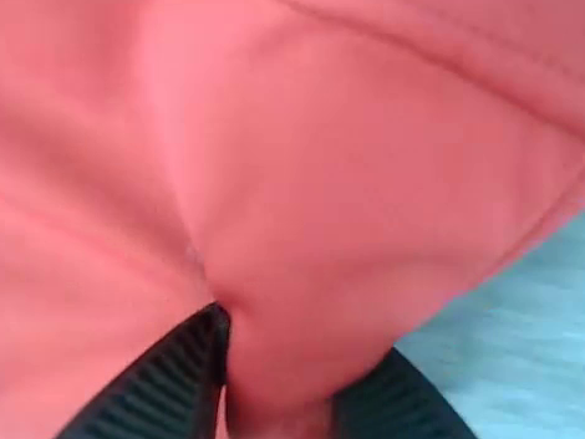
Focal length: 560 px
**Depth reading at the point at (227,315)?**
about 12.5 centimeters

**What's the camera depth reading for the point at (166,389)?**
about 9.8 centimeters

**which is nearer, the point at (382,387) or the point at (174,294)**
the point at (382,387)

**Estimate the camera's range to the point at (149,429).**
about 8.9 centimeters

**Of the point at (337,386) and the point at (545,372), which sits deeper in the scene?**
the point at (545,372)

